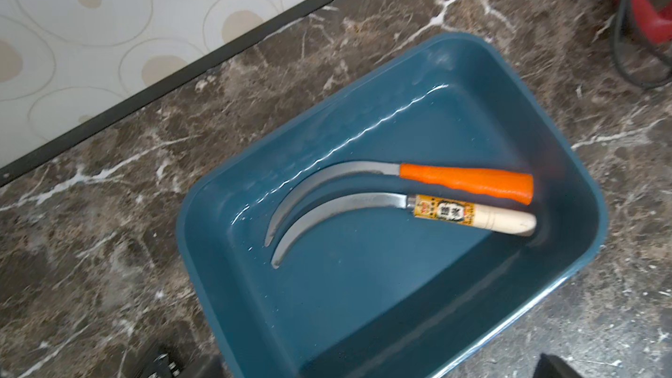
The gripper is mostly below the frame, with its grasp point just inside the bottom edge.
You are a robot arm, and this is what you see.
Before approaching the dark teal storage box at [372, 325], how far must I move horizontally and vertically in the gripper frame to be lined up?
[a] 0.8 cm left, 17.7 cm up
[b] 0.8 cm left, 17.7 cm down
[b] 0.8 cm left, 17.7 cm down
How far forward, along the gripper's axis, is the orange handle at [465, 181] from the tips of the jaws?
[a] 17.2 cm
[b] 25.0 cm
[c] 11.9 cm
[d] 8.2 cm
[b] 25.0 cm
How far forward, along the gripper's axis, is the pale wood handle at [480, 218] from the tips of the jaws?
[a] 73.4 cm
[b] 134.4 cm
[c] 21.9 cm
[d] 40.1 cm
[c] 21.9 cm
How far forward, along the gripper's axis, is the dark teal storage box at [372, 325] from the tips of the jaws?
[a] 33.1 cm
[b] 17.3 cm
[b] 17.3 cm
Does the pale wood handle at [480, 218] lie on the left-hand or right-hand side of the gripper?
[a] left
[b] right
[b] right
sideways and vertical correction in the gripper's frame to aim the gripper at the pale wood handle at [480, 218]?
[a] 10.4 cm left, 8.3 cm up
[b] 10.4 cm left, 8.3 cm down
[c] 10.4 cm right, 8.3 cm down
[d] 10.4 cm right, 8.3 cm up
[c] 10.4 cm right, 8.3 cm down
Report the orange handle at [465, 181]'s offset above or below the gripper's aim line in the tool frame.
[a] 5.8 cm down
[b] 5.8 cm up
[a] 5.8 cm down
